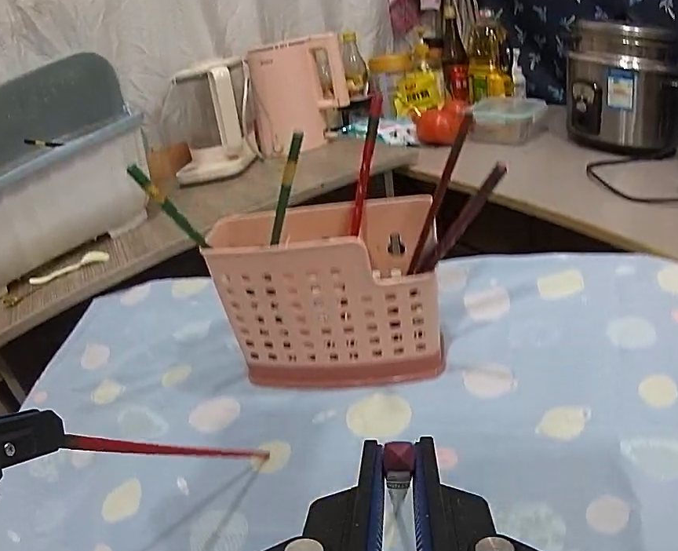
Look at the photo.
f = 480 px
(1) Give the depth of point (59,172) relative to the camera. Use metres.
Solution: 0.627 metres
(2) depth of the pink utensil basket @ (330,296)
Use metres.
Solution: 0.383 metres
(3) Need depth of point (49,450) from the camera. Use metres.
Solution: 0.179 metres
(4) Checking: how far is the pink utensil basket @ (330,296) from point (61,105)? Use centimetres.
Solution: 69.8 centimetres
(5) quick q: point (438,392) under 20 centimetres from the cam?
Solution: nope
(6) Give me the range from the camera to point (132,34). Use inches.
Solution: 33.2 inches
